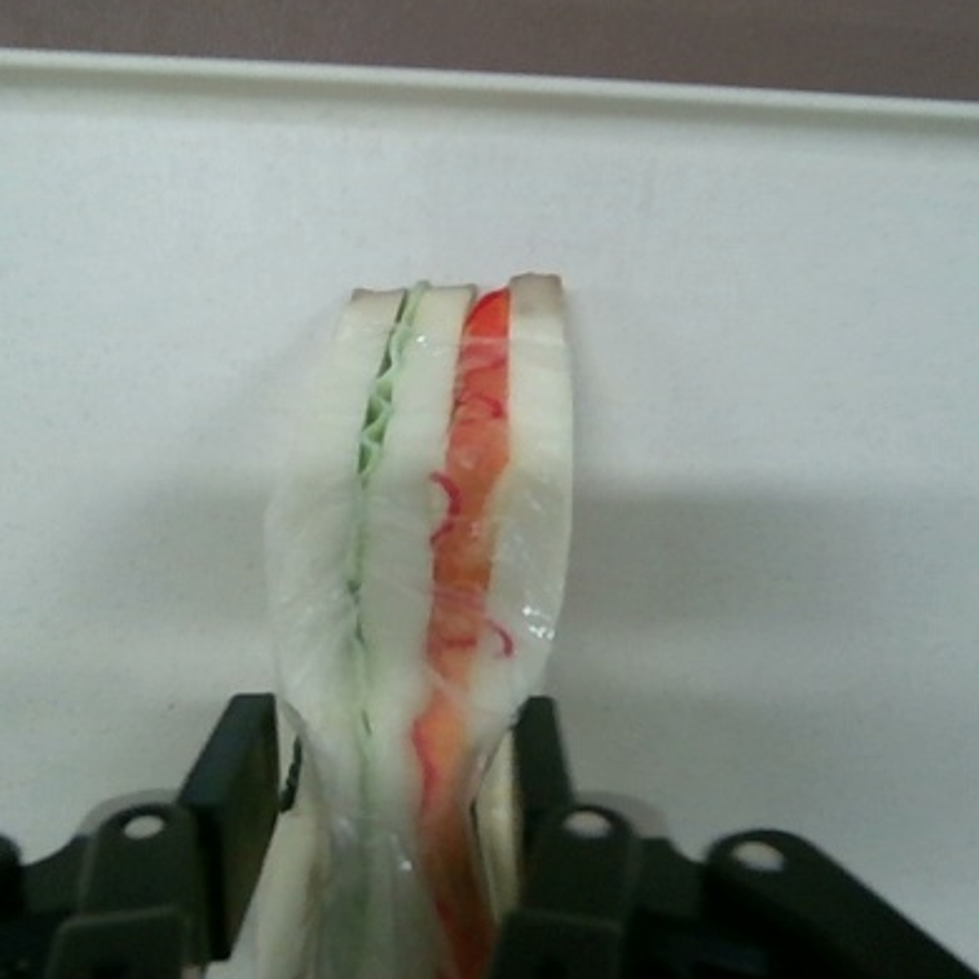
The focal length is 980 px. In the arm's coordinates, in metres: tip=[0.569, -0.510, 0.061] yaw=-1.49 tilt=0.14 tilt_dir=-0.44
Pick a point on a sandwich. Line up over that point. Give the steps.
Sandwich: pixel (425, 573)
Where the gripper would land: (396, 744)
Offset right in the picture ≈ 0.005 m
Offset up in the picture ≈ 0.029 m
Picture right, in the arm's axes = (cos(yaw), sin(yaw)) = (cos(-1.49), sin(-1.49)) = (0.081, -0.997)
Picture up, in the arm's axes = (-sin(yaw), cos(yaw)) = (0.997, 0.081)
Move = offset right × picture right + offset up × picture up = 0.005 × (0.081, -0.997) + 0.029 × (0.997, 0.081) = (0.029, -0.003) m
Target = tip + move = (0.569, -0.510) + (0.029, -0.003) = (0.598, -0.513) m
Length of the move = √(0.029² + (-0.003)²) = 0.029 m
Lined up before the move (within 0.02 m)? 0.029 ≥ 0.02, so no
